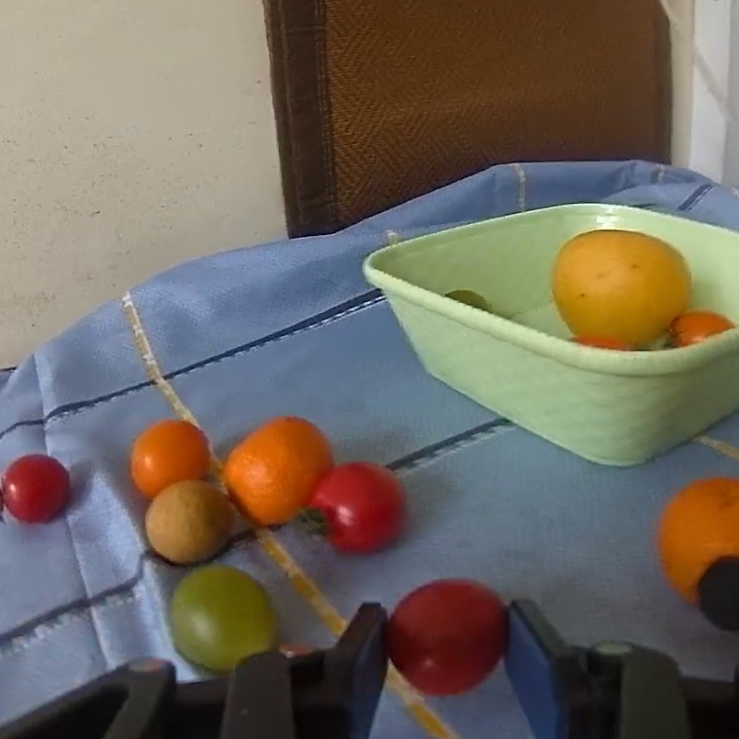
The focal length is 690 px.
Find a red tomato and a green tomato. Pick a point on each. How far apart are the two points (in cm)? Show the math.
Red tomato: at (446, 630), depth ≈ 13.5 cm
Green tomato: at (221, 617), depth ≈ 16.3 cm
Offset in the image plane ≈ 5.8 cm
Depth offset = 16.3 − 13.5 = 2.8 cm
Total distance = √(offset in the image plane² + depth offset²) = √(5.8² + 2.8²) = 6.4 cm
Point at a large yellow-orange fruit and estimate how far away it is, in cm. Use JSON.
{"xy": [620, 285], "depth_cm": 27.2}
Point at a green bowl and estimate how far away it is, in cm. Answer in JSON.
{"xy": [610, 406], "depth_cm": 21.7}
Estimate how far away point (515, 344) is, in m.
0.226
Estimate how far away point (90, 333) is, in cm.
34.2
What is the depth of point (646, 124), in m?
0.550
